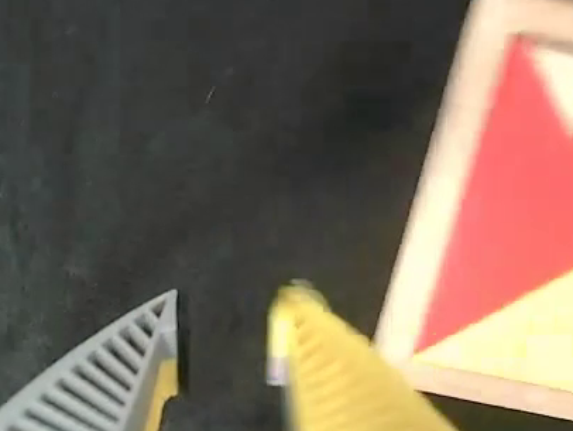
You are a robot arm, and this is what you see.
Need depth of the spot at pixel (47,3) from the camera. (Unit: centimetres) 16.3 centimeters
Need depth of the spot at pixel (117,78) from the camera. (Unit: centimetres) 17.0 centimeters
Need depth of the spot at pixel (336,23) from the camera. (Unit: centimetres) 17.1 centimeters
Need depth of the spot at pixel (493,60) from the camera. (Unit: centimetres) 17.6 centimeters
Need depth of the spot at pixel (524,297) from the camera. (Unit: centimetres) 19.7 centimeters
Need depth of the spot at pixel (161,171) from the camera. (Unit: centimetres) 17.8 centimeters
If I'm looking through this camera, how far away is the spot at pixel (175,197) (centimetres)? 18.1 centimeters
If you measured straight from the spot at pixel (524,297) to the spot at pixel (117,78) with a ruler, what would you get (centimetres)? 13.2 centimeters
